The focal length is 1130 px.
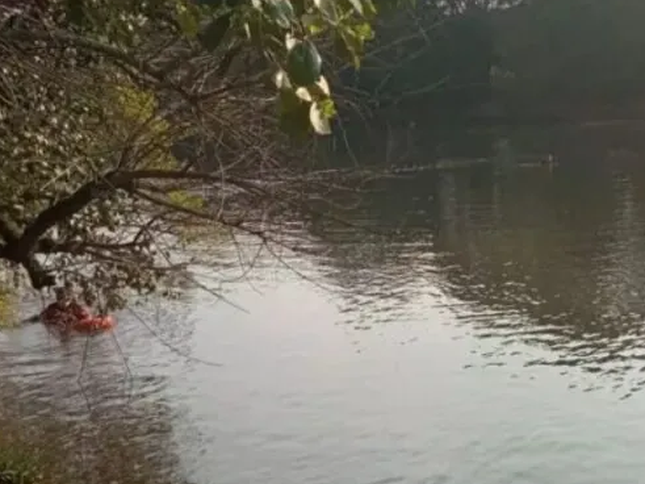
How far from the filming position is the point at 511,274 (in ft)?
89.1

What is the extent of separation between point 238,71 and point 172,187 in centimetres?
146

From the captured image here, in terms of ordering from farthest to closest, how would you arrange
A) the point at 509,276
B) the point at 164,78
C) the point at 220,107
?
the point at 509,276 → the point at 220,107 → the point at 164,78

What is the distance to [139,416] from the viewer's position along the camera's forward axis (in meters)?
16.7

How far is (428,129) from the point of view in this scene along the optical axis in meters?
67.5

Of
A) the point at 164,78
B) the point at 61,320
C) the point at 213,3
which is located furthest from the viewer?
the point at 61,320

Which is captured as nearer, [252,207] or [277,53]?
[277,53]

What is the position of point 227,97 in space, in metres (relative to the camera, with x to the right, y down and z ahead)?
(-0.74, -1.12, 8.80)

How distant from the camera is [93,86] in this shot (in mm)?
9125

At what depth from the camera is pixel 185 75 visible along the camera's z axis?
9211 mm

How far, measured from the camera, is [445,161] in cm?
5227

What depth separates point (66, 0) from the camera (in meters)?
4.99

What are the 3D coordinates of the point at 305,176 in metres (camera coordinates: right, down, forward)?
(-0.14, -0.54, 9.42)

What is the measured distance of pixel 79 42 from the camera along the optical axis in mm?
6946

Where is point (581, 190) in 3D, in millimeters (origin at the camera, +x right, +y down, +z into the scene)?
(9270, -1856, 40697)

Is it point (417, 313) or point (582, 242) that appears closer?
point (417, 313)

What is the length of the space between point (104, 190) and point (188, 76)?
1.25 m

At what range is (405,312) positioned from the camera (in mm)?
23679

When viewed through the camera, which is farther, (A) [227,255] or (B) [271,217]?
(A) [227,255]

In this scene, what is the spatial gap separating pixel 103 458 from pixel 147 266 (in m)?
4.96

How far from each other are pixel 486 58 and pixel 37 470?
2335 inches

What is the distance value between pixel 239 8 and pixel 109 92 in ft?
23.1

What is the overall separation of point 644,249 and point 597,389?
471 inches
